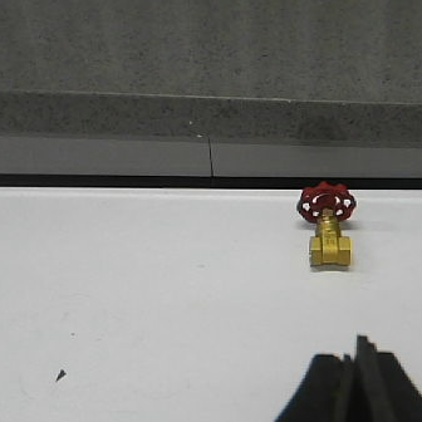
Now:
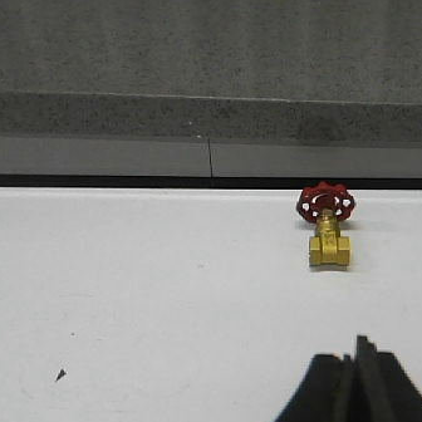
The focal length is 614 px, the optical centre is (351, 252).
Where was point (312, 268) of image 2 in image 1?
[312, 268]
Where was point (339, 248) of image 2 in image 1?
[340, 248]
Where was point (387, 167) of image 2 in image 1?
[388, 167]
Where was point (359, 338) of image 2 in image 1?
[359, 338]
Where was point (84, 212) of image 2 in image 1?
[84, 212]
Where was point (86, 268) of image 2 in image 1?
[86, 268]
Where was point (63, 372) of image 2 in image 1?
[63, 372]
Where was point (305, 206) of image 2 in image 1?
[306, 206]
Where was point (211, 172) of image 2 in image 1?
[212, 172]
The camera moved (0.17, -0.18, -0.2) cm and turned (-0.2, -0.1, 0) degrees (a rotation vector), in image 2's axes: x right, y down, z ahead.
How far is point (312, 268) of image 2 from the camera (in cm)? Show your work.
In image 1: (312, 268)
Lens distortion: small
With the camera's turn undone = (312, 268) rotated by (0.2, 0.1, 0) degrees = (313, 266)
Shift in y = 266 − 268 = -2 px, too small to triangulate
Depth by eye ≈ 51.9 cm
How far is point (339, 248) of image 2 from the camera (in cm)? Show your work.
In image 1: (340, 248)
Lens distortion: small
With the camera's turn undone = (340, 248) rotated by (0.2, 0.1, 0) degrees = (341, 246)
Shift in x = 341 − 339 = 2 px, too small to triangulate
Depth by eye ≈ 50.9 cm
